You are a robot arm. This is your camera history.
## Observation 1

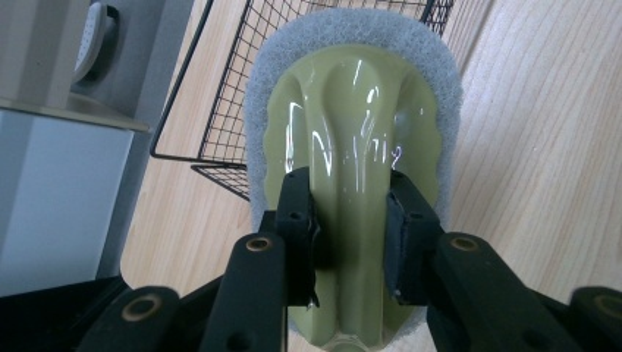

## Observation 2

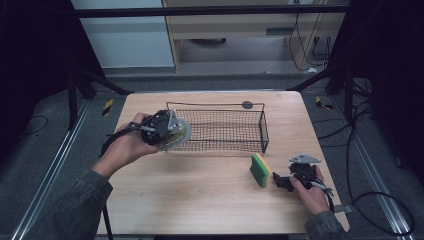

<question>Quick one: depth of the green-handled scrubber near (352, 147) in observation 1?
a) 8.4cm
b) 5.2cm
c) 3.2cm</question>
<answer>a) 8.4cm</answer>
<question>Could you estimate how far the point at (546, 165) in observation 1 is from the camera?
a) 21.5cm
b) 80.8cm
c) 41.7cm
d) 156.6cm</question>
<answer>a) 21.5cm</answer>
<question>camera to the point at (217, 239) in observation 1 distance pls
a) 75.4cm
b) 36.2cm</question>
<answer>b) 36.2cm</answer>
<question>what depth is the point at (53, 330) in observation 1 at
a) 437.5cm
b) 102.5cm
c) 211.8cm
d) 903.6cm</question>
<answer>b) 102.5cm</answer>
